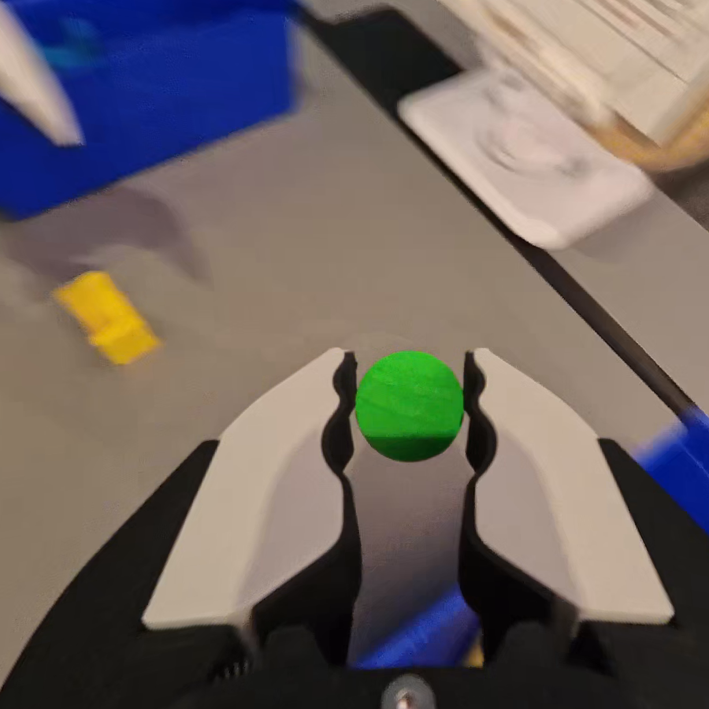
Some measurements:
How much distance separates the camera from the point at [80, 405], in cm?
35.8 centimeters.
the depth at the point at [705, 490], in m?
I'd say 0.242 meters.
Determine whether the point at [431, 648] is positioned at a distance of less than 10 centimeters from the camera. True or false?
false
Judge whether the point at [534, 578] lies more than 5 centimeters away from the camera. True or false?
true
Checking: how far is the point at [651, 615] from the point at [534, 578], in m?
They're about 0.016 meters apart.
